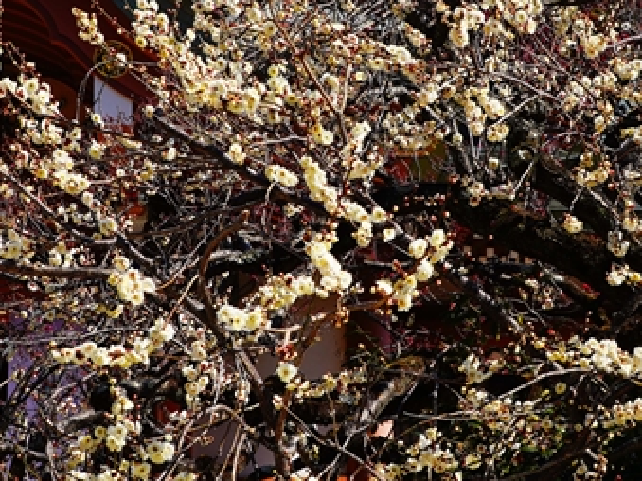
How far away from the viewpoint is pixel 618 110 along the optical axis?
18.7 ft

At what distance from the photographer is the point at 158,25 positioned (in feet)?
18.4

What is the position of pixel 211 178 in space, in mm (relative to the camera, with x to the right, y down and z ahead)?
(-407, -229, 5508)

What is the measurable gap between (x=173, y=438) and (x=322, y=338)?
9.33ft

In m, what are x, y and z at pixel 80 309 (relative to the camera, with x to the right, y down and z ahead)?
(-0.97, 0.28, 6.05)

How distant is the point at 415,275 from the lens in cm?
416

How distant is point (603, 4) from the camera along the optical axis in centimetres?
618

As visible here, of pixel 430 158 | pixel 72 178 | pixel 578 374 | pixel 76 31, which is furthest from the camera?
pixel 76 31

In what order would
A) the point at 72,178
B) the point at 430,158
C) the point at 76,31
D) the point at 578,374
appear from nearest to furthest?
the point at 72,178 < the point at 578,374 < the point at 430,158 < the point at 76,31

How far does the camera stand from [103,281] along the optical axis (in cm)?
488

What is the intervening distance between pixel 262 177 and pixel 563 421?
224 centimetres

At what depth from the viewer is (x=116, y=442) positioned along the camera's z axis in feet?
14.1

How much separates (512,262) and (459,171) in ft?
2.36

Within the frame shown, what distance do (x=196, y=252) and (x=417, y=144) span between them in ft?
2.84

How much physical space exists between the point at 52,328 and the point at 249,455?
163 centimetres

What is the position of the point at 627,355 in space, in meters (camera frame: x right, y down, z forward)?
(0.97, 0.36, 4.71)

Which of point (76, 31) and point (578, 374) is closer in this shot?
point (578, 374)

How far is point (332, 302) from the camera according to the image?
722cm

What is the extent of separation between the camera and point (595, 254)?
537 centimetres

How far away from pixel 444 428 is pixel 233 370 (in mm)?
2086

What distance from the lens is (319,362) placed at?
8.24 meters

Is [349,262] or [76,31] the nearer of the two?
[349,262]

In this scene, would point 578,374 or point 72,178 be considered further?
point 578,374
